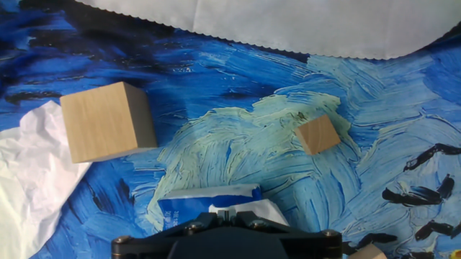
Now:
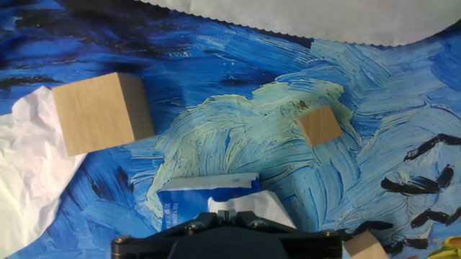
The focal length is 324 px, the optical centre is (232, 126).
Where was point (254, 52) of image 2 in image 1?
[253, 67]
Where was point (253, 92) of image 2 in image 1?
[253, 104]
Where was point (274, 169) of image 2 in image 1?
[274, 180]
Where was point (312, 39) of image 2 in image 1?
[308, 55]
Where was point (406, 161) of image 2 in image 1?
[406, 171]
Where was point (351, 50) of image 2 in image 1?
[346, 65]
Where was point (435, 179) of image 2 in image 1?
[436, 189]
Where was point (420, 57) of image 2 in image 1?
[412, 70]
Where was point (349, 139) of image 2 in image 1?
[348, 150]
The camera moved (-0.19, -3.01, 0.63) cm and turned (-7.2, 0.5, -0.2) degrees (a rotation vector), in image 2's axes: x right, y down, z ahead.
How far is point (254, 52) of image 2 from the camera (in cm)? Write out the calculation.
Match in image 1: (253, 67)
Lens distortion: small
Without the rotation = (253, 67) rotated by (7.2, -0.5, 0.2) degrees = (251, 24)
Disparity in y = 24 - 52 = -28 px
Pixels from centre = 24 - 126 = -102 px
Depth = (focal length * move down - pixels from centre * move ahead) / disparity = (324 * (-3.01) - (-102) * 0.63) / (-28) = (-975.24 - (-64.26)) / (-28) = -910.98 / (-28) = 32.5 cm
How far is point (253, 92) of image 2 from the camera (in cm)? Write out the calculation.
Match in image 1: (253, 104)
Lens distortion: small
Without the rotation = (253, 104) rotated by (7.2, -0.5, 0.2) degrees = (251, 63)
Disparity in y = 63 - 92 = -29 px
Pixels from centre = 63 - 126 = -63 px
Depth = (focal length * move down - pixels from centre * move ahead) / disparity = (324 * (-3.01) - (-63) * 0.63) / (-29) = (-975.24 - (-39.69)) / (-29) = -935.55 / (-29) = 32.3 cm
